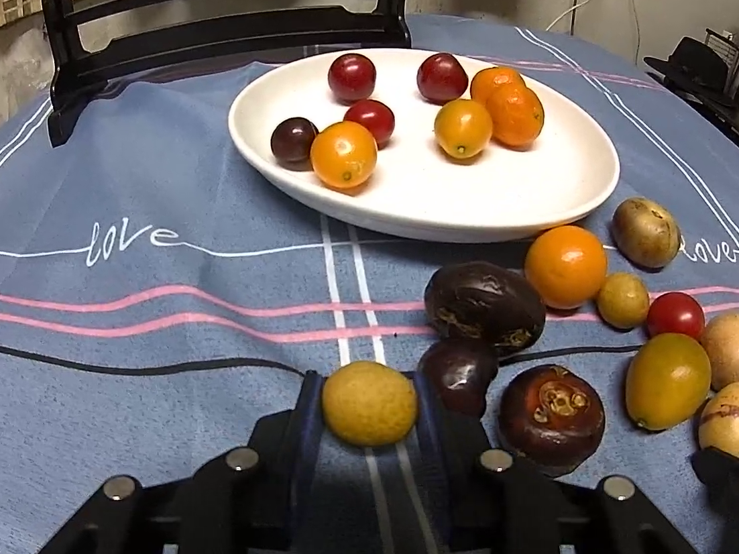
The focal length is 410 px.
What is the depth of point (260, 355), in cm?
15.0
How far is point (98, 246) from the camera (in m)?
0.19
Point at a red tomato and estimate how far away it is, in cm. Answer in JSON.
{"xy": [674, 312], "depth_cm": 15.3}
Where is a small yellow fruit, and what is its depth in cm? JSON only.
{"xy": [368, 403], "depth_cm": 10.8}
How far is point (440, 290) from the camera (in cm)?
14.5
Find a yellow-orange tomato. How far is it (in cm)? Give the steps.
Location: (346, 149)
Opposite edges: (310, 155), (377, 155)
Size in pixels = 377 - 310 = 67 px
Actual size ≈ 3.5 cm
Distance = focal length · actual size / size in pixels = 410 · 3.5 / 67 = 21.4 cm
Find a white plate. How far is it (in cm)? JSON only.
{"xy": [417, 194], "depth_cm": 22.6}
